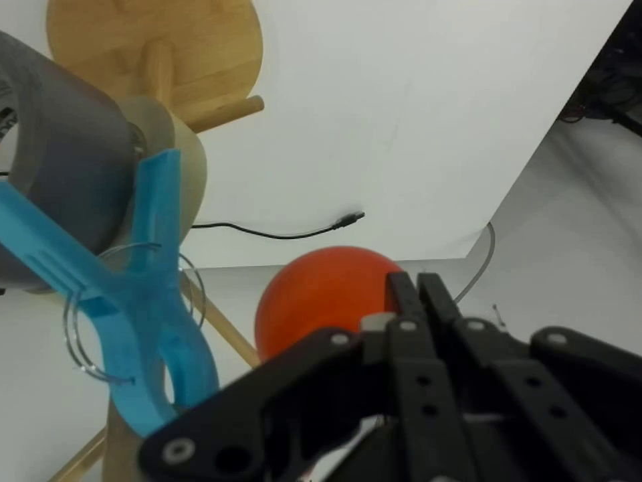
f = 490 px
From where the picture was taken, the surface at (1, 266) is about 192 mm away.
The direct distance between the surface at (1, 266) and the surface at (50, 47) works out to 259 mm.
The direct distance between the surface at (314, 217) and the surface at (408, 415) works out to 520 mm.
